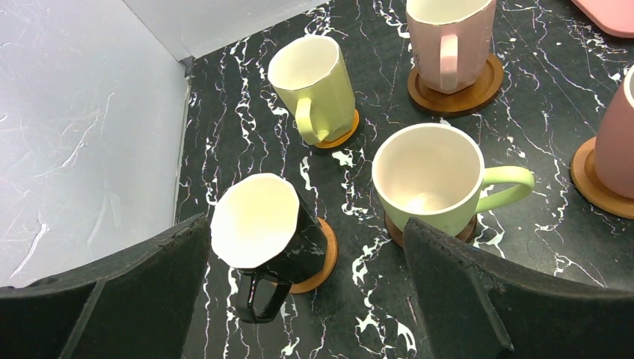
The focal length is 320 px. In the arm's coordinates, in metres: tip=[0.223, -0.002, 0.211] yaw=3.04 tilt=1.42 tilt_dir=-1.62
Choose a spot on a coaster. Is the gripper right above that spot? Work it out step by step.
Coaster: pixel (614, 203)
Where the gripper would land: (378, 301)
Offset right in the image: about 0.213 m
Offset up in the image: about 0.063 m
Image right, in the arm's axes = (cos(yaw), sin(yaw)) = (cos(3.04), sin(3.04)) = (-0.995, 0.101)
Image up, in the arm's axes = (-sin(yaw), cos(yaw)) = (-0.101, -0.995)
Move = offset right * image right + offset up * image up = 0.213 * (-0.995, 0.101) + 0.063 * (-0.101, -0.995) = (-0.218, -0.041) m
New position = tip + move = (0.223, -0.002) + (-0.218, -0.041) = (0.005, -0.043) m
Distance to move = sqrt((-0.218)^2 + (-0.041)^2) = 0.222 m
Lined up (within 0.02 m)? 0.222 >= 0.02, so no
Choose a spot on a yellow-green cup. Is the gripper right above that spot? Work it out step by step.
Yellow-green cup: pixel (309, 78)
Where the gripper would land: (378, 301)
Offset right in the image: about -0.036 m
Offset up in the image: about 0.218 m
Image right, in the arm's axes = (cos(yaw), sin(yaw)) = (cos(3.04), sin(3.04)) = (-0.995, 0.101)
Image up, in the arm's axes = (-sin(yaw), cos(yaw)) = (-0.101, -0.995)
Move = offset right * image right + offset up * image up = -0.036 * (-0.995, 0.101) + 0.218 * (-0.101, -0.995) = (0.014, -0.221) m
New position = tip + move = (0.223, -0.002) + (0.014, -0.221) = (0.237, -0.223) m
Distance to move = sqrt(0.014^2 + (-0.221)^2) = 0.221 m
Lined up (within 0.02 m)? 0.221 >= 0.02, so no
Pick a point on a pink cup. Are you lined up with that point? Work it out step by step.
Pink cup: pixel (450, 24)
Where the gripper would land: (378, 301)
Offset right in the image: about 0.109 m
Offset up in the image: about 0.213 m
Image right, in the arm's axes = (cos(yaw), sin(yaw)) = (cos(3.04), sin(3.04)) = (-0.995, 0.101)
Image up, in the arm's axes = (-sin(yaw), cos(yaw)) = (-0.101, -0.995)
Move = offset right * image right + offset up * image up = 0.109 * (-0.995, 0.101) + 0.213 * (-0.101, -0.995) = (-0.130, -0.201) m
New position = tip + move = (0.223, -0.002) + (-0.130, -0.201) = (0.093, -0.203) m
Distance to move = sqrt((-0.130)^2 + (-0.201)^2) = 0.239 m
Lined up (within 0.02 m)? 0.239 >= 0.02, so no
